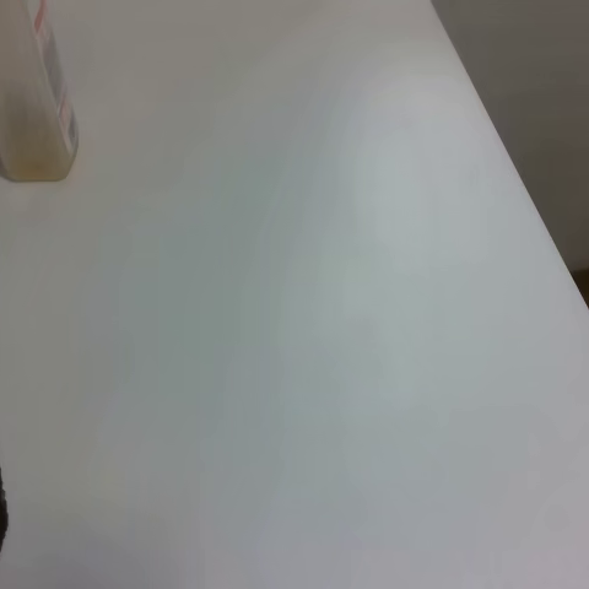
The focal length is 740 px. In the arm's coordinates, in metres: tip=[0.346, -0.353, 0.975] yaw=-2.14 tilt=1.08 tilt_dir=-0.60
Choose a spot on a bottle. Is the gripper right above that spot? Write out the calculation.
Bottle: pixel (17, 85)
Spot straight below the gripper: below the image
Offset right in the image ~ -0.148 m
Offset up in the image ~ 0.310 m
Image right, in the arm's axes = (cos(yaw), sin(yaw)) = (cos(-2.14), sin(-2.14)) = (-0.539, -0.842)
Image up, in the arm's axes = (-sin(yaw), cos(yaw)) = (0.842, -0.539)
Move = offset right * image right + offset up * image up = -0.148 * (-0.539, -0.842) + 0.310 * (0.842, -0.539) = (0.341, -0.042) m
New position = tip + move = (0.346, -0.353) + (0.341, -0.042) = (0.687, -0.395) m
Length of the move = sqrt(0.341**2 + (-0.042)**2) = 0.344 m
Lined up (within 0.02 m)? 0.344 >= 0.02, so no
